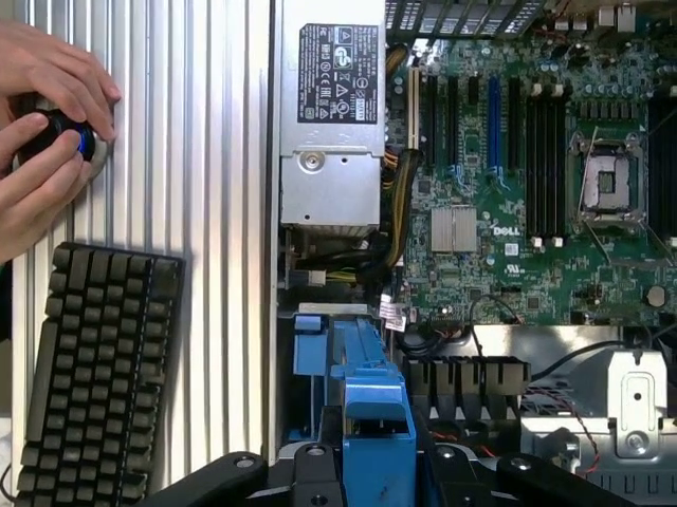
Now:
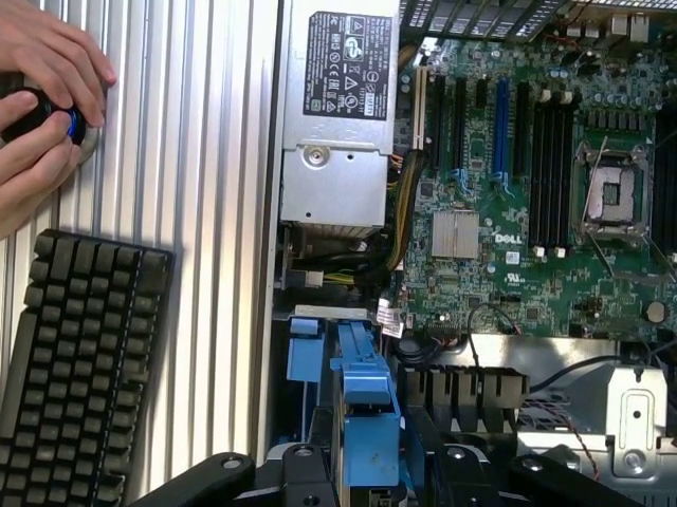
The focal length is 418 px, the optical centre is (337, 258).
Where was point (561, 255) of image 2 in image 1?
[558, 244]
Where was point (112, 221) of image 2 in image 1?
[124, 231]
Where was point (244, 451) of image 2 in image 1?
[258, 446]
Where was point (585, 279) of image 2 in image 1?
[584, 267]
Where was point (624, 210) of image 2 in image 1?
[620, 198]
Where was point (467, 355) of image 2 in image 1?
[470, 346]
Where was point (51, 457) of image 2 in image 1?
[77, 458]
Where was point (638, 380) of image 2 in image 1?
[637, 363]
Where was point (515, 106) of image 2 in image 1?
[507, 101]
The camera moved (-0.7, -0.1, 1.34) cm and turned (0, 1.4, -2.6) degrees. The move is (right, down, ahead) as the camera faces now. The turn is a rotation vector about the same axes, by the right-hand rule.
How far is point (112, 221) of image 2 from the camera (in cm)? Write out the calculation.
In image 1: (124, 231)
Lens distortion: small
Corrected for the turn = (124, 231) rotated by (0, -1.4, 2.6) degrees = (112, 221)
Shift in x = 112 - 112 = 0 px, too small to triangulate
Estimated depth: about 40.1 cm
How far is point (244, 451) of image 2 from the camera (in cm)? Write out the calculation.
In image 1: (258, 446)
Lens distortion: small
Corrected for the turn = (258, 446) rotated by (0, -1.4, 2.6) degrees = (239, 443)
Shift in y = 443 - 451 = -8 px, too small to triangulate
Estimated depth: about 40.7 cm
